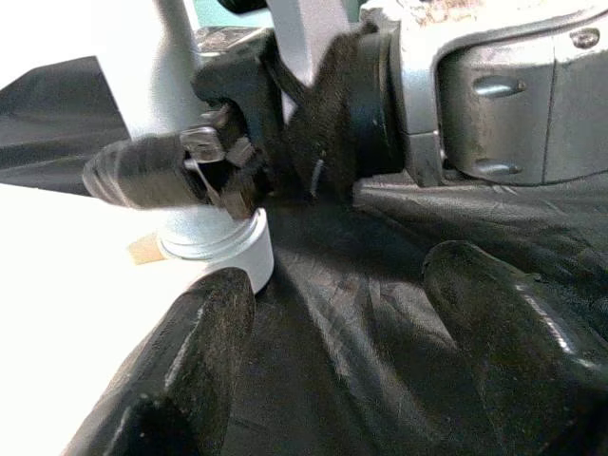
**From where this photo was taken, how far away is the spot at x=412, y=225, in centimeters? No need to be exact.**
Roughly 21 centimeters from the viewpoint.

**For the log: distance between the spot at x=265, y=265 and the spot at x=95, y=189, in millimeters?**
Estimated: 86 millimeters.

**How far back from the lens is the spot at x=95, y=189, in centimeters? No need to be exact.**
12 centimeters, roughly.

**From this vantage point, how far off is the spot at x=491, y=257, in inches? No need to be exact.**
Somewhere near 3 inches.

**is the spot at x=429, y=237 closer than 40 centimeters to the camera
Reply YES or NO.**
YES

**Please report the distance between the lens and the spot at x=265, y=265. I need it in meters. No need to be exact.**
The depth is 0.19 meters.

